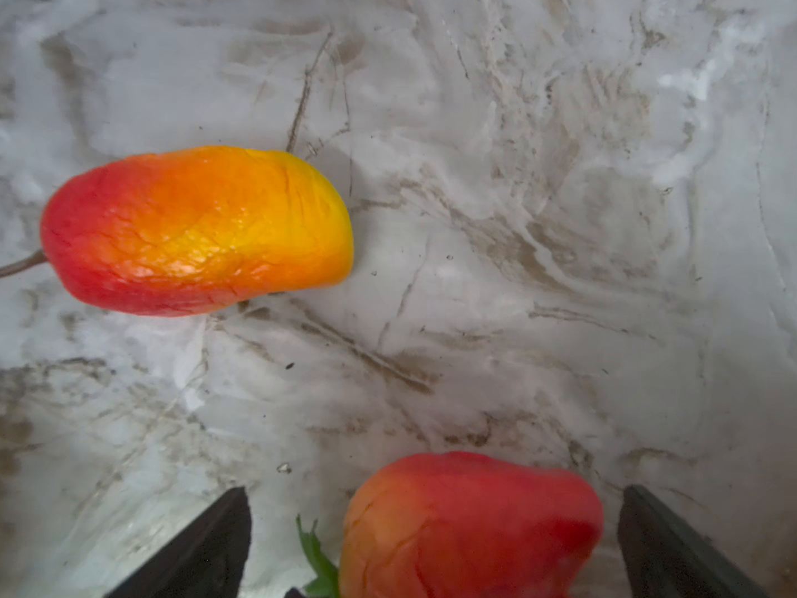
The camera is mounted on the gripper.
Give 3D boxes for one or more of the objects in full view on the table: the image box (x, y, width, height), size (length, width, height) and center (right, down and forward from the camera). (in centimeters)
1. red yellow toy mango: [21, 146, 333, 171], [7.7, 3.9, 3.7], [-5.5, -1.7, 12.1] cm

